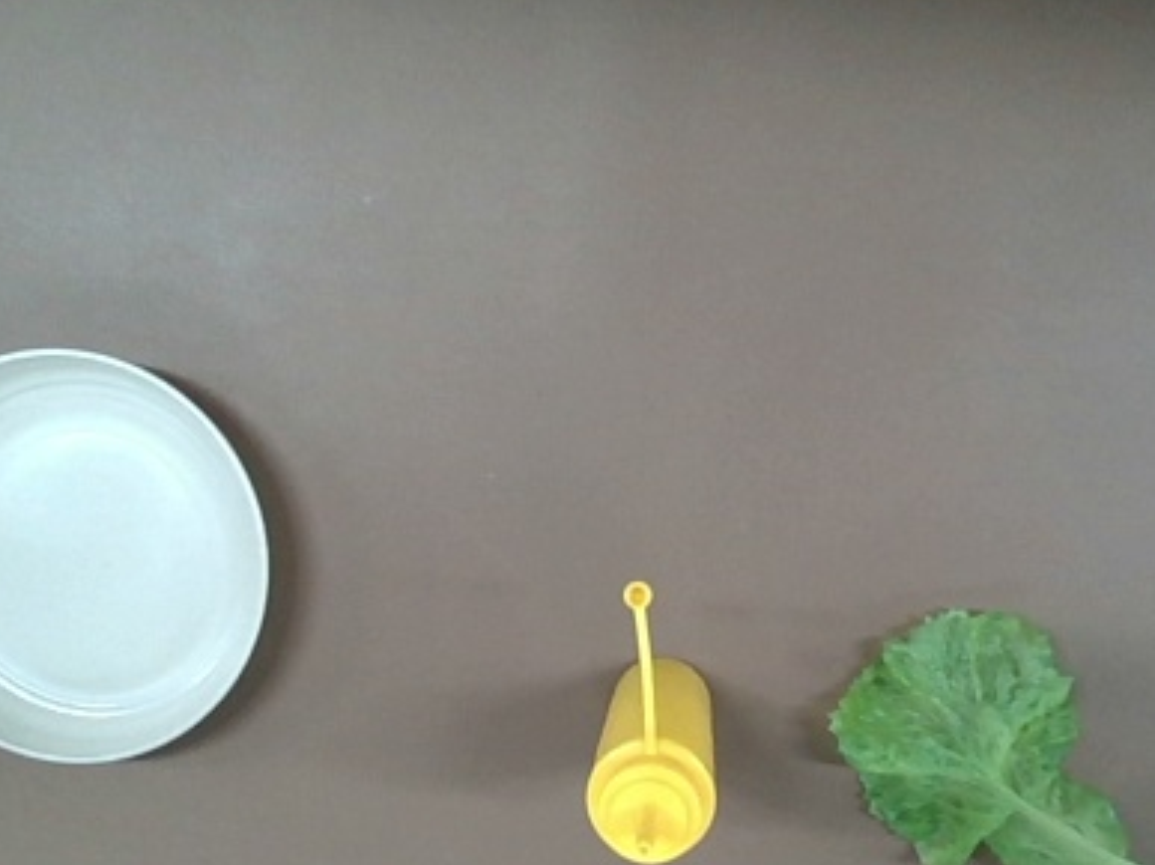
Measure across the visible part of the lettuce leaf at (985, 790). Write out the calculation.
Physical span ~ 9.0 cm
Endpoints: (903, 834), (1072, 745)
Apparent span = sqrt((1072 - 903)**2 + (834 - 745)**2) = 191 px
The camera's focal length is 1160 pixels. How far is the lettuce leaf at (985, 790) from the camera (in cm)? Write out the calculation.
Distance from the camera = focal length * physical span / apparent span = 1160 * 9.0 / 191 = 54.7 cm
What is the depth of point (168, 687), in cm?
56.4
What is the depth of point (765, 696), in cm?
56.0
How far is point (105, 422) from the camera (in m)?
0.553
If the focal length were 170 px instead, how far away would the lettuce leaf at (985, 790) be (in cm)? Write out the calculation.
Distance from the camera = focal length * physical span / apparent span = 170 * 9.0 / 191 = 8.0 cm
